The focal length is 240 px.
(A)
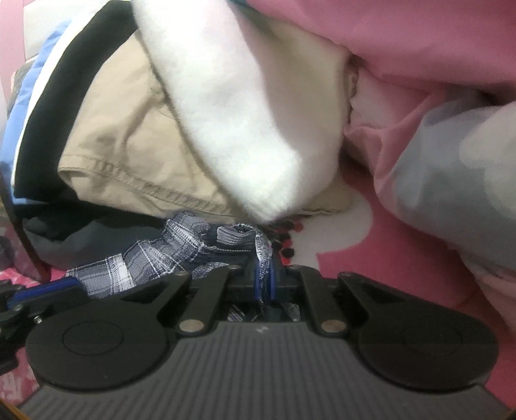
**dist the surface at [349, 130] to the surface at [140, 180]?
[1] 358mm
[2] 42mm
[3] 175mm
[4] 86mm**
[3]

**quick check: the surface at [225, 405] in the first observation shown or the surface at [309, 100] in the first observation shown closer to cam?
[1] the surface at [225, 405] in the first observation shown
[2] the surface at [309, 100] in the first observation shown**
[1]

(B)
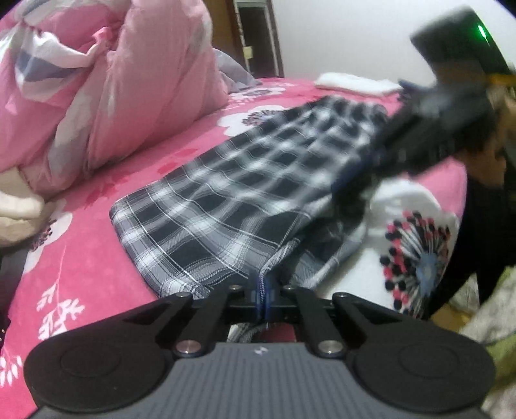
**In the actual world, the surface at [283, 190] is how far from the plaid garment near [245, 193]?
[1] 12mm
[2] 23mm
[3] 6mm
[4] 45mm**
[4]

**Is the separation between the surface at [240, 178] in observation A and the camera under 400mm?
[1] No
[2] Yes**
[2]

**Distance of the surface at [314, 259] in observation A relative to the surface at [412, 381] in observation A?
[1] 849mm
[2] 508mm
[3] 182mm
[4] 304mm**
[3]

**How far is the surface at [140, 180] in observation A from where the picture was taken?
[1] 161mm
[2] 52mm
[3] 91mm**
[1]

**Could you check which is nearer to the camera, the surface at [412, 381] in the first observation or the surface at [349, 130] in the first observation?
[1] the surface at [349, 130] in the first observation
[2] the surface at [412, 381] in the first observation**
[2]

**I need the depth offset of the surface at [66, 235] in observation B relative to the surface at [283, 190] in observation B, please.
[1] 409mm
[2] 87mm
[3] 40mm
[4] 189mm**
[3]

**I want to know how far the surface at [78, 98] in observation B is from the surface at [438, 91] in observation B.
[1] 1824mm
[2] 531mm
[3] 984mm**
[2]

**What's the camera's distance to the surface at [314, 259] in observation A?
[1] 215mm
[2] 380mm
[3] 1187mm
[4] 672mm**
[1]

